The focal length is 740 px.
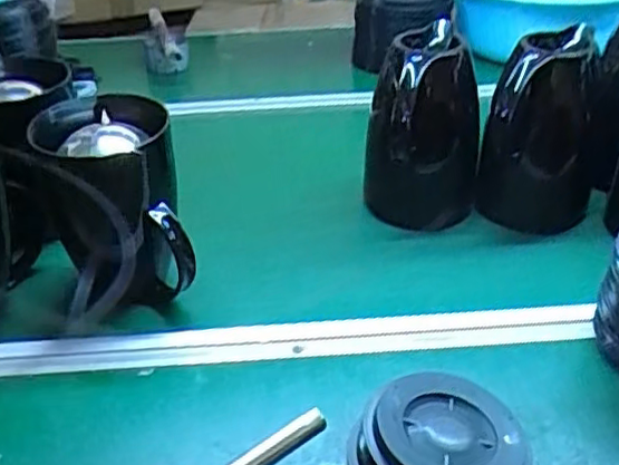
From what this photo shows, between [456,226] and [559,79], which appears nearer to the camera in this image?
[559,79]

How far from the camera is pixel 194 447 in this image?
594mm

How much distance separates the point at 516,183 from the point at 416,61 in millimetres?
198

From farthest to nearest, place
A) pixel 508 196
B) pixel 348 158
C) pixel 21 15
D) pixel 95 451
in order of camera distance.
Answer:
pixel 348 158
pixel 21 15
pixel 508 196
pixel 95 451

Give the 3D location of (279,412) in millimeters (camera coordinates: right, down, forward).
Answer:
(-26, 152, 627)

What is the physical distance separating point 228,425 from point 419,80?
0.415 m

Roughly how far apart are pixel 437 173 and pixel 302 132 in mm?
348

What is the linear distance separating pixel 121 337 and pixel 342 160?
0.632 m

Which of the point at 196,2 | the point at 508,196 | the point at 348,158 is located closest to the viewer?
the point at 508,196

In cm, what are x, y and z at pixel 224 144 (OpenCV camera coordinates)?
(-13.0, -13.5, 113.4)

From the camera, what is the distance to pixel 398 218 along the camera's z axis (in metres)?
0.935

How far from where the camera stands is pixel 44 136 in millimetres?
699

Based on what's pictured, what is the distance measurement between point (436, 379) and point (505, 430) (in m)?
0.070

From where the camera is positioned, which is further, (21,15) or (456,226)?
(21,15)

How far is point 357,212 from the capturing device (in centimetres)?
97.3

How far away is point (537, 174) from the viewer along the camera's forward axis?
2.879ft

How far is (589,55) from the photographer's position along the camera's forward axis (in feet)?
2.690

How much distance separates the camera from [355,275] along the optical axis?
0.920 meters

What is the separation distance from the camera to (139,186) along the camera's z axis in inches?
31.62

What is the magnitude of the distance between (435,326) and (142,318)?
0.292 metres

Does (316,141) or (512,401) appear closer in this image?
(512,401)

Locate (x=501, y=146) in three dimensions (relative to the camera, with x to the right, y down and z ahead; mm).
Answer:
(215, -96, 847)

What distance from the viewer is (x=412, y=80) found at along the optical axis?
79.0cm
